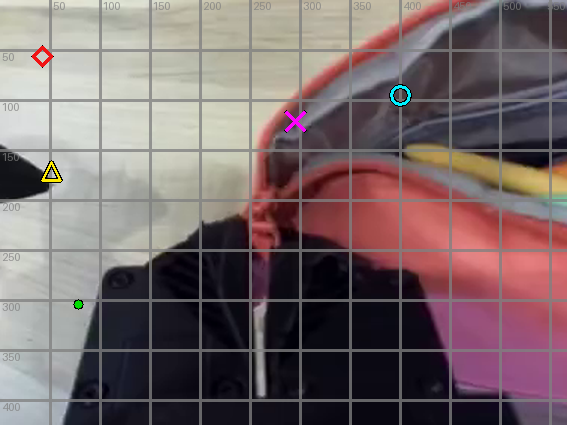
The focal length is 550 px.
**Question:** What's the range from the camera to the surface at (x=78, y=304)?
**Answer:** 304 mm.

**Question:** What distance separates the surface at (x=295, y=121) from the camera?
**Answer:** 194 mm.

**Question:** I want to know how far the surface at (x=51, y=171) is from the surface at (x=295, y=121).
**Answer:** 204 mm.

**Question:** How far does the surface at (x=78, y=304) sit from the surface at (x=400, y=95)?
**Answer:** 211 mm.

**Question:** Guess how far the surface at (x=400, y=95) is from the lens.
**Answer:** 200 mm.

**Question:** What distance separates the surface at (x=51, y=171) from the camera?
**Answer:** 334 mm.

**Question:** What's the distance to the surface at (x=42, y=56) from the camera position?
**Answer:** 360 mm.

